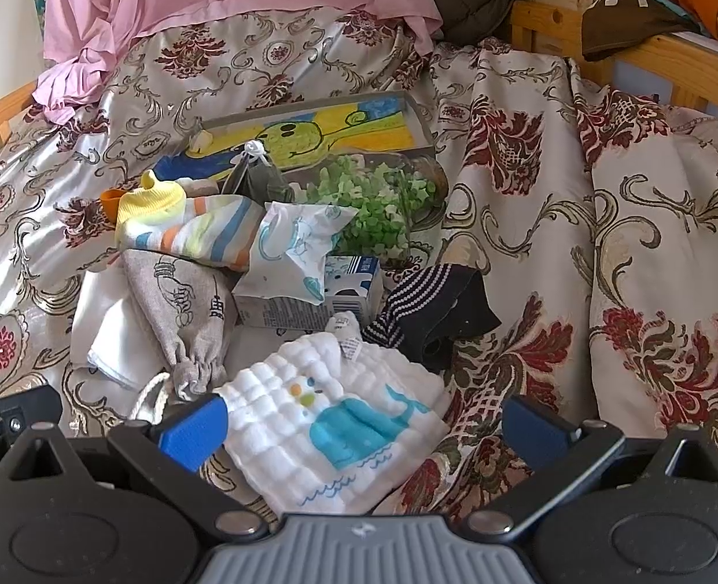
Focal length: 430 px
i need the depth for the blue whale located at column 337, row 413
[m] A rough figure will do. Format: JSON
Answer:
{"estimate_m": 0.24}
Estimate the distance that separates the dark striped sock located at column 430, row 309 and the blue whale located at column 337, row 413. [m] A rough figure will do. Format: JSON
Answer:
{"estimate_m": 0.10}
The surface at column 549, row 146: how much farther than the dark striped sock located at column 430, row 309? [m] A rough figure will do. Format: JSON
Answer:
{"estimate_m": 0.08}
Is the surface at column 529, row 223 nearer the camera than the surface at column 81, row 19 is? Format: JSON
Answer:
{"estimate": true}
